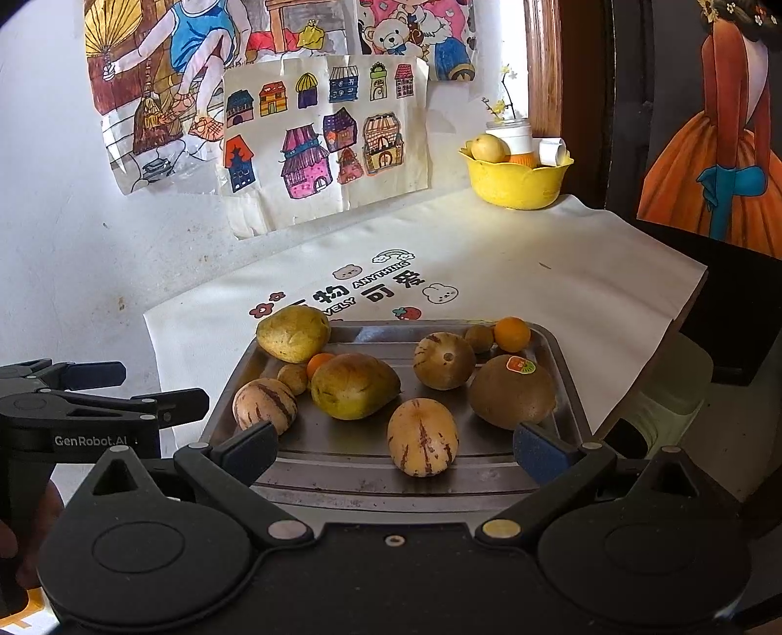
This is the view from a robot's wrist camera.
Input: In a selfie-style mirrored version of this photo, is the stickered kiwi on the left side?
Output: Yes.
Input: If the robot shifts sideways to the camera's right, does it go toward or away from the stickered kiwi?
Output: Toward.
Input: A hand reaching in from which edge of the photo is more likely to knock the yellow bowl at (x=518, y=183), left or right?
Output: Right.
